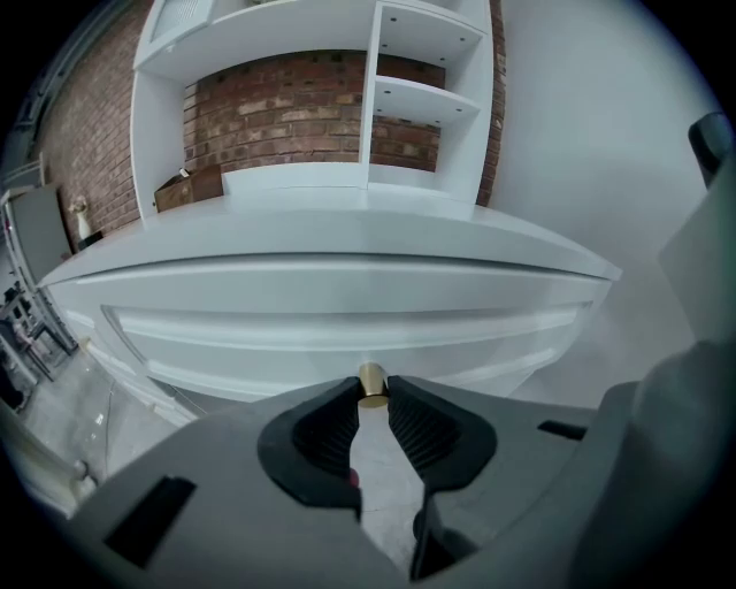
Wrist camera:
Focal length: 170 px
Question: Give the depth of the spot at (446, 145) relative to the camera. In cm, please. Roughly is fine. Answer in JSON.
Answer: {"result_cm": 43}

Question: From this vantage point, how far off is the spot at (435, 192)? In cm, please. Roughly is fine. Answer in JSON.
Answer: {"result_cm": 37}

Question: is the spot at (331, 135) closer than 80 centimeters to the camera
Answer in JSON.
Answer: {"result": true}

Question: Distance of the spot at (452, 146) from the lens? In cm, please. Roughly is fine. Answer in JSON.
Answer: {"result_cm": 41}

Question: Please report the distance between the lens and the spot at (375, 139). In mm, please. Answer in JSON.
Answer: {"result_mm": 514}

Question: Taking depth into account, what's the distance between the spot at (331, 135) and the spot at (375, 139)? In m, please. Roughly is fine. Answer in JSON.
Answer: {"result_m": 0.16}

